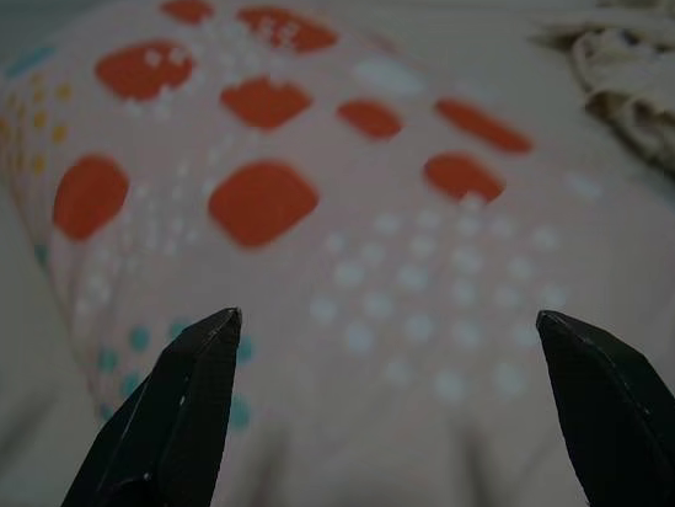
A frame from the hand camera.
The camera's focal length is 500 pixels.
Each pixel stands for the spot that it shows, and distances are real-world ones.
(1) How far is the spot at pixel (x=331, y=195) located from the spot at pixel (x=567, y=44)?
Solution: 65.5 centimeters
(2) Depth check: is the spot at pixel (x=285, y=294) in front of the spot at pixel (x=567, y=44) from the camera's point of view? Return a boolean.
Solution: true
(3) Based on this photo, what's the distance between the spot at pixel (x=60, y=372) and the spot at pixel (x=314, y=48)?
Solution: 30.7 centimeters
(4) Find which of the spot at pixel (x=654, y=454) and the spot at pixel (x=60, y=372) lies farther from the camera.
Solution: the spot at pixel (x=60, y=372)
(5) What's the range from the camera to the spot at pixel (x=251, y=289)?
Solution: 26.6 centimeters
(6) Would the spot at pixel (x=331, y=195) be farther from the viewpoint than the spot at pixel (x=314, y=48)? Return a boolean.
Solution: false
